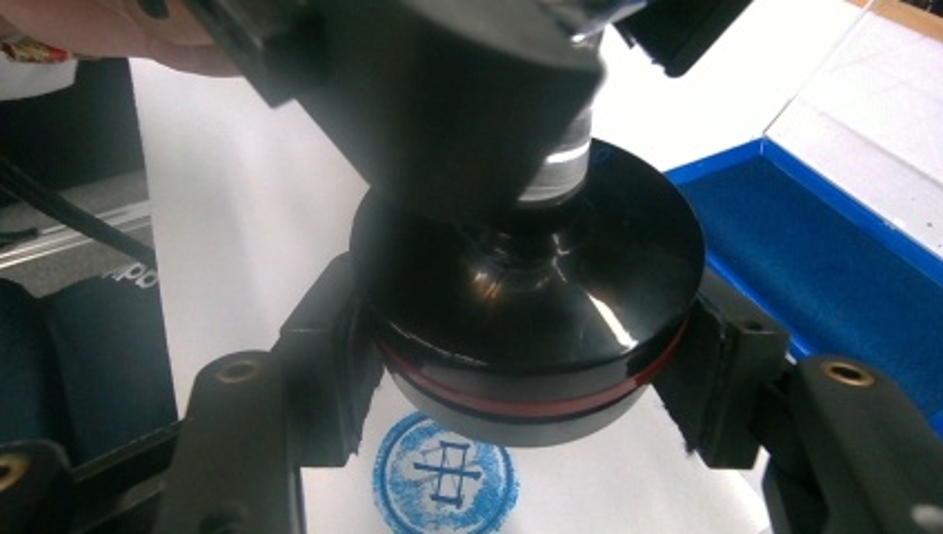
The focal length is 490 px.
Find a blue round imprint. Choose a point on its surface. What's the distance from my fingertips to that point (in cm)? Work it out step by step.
Where the fingertips would meet: at (509, 295), depth ~ 11.2 cm
Blue round imprint: at (443, 475), depth ~ 14.8 cm
Forward = object depth - fingertip depth = 14.8 - 11.2 = 3.6 cm
Right of the fingertips ~ -1.7 cm
Down from the fingertips ~ 5.7 cm
Straight-line distance = sqrt(forward**2 + right**2 + down**2) = sqrt(3.6**2 + (-1.7)**2 + 5.7**2) = 7.0 cm
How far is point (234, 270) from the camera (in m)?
0.20
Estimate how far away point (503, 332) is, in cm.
7.2
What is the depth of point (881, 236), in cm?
19.3
